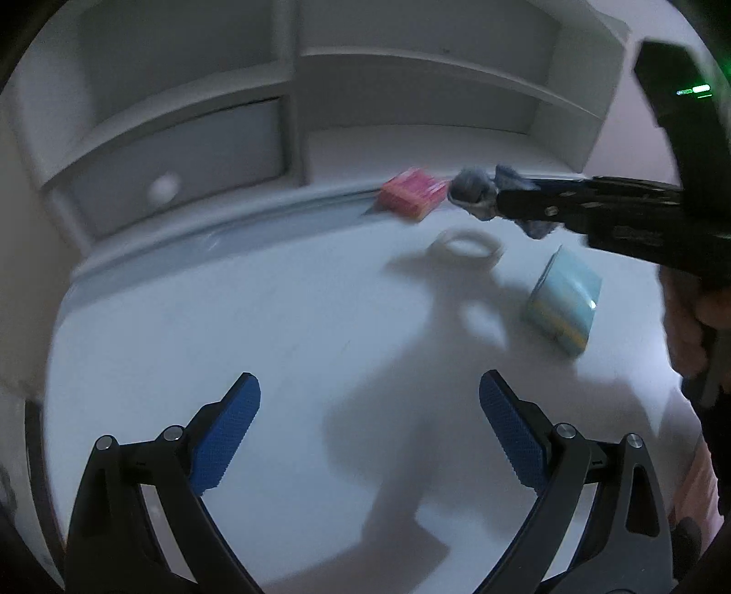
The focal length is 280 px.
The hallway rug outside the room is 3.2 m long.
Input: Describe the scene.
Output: A white desk with a shelf unit along its back holds a small pink box, a pale-blue box and a white ring-shaped object. A black gripper reaches in from the right, with a gray object at its tip. Two more black gripper fingers with blue pads frame the bottom of the view.
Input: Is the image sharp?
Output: No, it's somewhat blurry.
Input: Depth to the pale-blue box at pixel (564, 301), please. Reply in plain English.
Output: 174 mm.
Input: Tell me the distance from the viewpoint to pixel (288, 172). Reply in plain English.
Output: Somewhere near 247 mm.
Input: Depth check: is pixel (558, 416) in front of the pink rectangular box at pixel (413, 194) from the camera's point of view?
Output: Yes
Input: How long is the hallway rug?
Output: The hallway rug is 3.2 m long.
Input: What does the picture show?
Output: A white desk with a few small objects on it, seen from a gripper's camera as another black gripper reaches in from the right.
